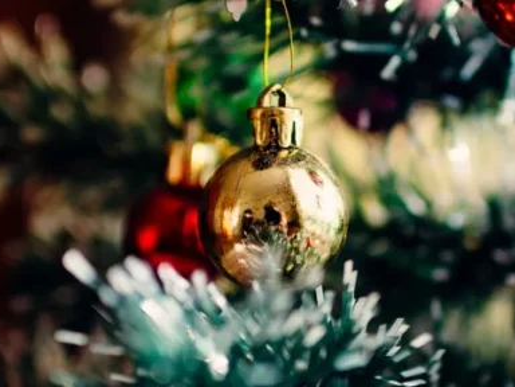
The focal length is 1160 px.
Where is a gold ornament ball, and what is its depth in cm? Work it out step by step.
Position in the image: (272, 200)
Endpoints: (264, 274), (280, 86)
Apparent size = √((280 - 264)² + (274 - 86)²) = 189 px
True size ≈ 4.8 cm
Depth = focal length × true size / apparent size = 1160 × 4.8 / 189 = 29.5 cm
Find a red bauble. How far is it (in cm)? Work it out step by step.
Position in the image: (168, 229)
Endpoints: (149, 191), (189, 276)
Apparent size = √((189 - 149)² + (276 - 191)²) = 94 px
True size ≈ 2.9 cm
Depth = focal length × true size / apparent size = 1160 × 2.9 / 94 = 35.8 cm
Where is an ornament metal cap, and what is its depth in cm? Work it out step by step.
Position in the image: (276, 120)
Endpoints: (268, 86), (283, 147)
Apparent size = √((283 - 268)² + (147 - 86)²) = 63 px
True size ≈ 1.6 cm
Depth = focal length × true size / apparent size = 1160 × 1.6 / 63 = 29.5 cm
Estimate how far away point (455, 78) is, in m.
0.374
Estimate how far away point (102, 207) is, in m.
0.445
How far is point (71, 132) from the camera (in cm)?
40.5
